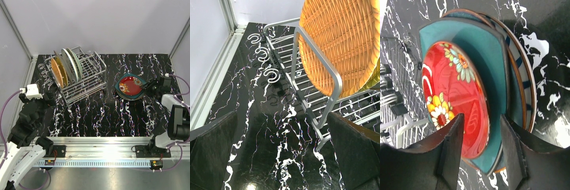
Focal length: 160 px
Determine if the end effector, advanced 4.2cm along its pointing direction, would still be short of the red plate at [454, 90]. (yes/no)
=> Yes
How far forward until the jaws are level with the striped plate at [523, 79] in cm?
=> Roughly 1.9cm
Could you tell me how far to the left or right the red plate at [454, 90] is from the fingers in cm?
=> Left by 3.7cm
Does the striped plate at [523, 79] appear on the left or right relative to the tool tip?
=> Right
